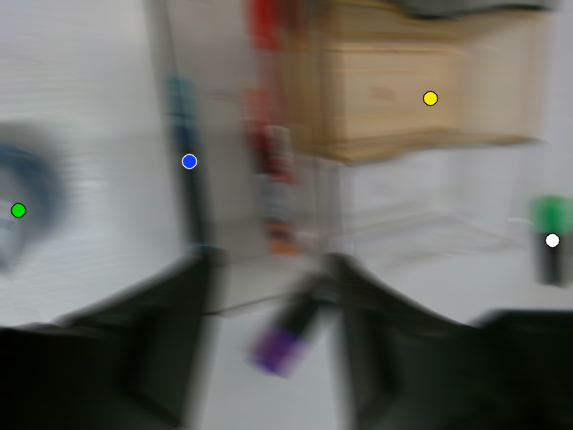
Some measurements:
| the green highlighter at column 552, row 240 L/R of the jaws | Right. |
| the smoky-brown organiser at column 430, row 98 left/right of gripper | Right. |
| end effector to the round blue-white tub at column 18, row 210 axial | 6mm. |
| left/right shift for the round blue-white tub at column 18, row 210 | Left by 99mm. |
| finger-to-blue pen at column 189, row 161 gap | 97mm. |
